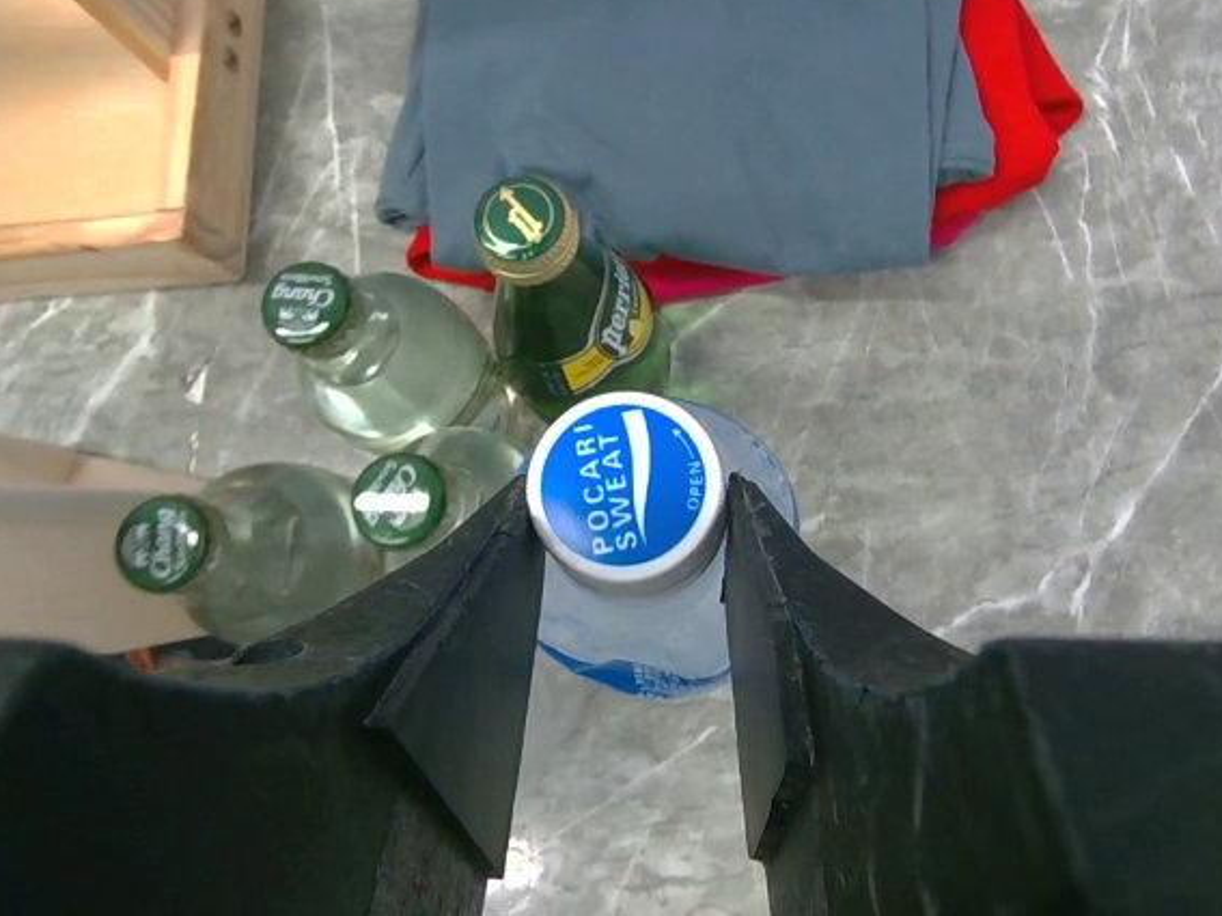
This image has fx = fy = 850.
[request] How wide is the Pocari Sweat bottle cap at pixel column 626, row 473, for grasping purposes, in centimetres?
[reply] 2.9 centimetres wide.
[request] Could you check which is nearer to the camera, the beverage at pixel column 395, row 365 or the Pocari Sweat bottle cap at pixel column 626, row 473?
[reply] The Pocari Sweat bottle cap is nearer.
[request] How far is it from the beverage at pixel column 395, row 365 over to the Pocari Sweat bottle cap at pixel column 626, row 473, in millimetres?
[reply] About 172 millimetres.
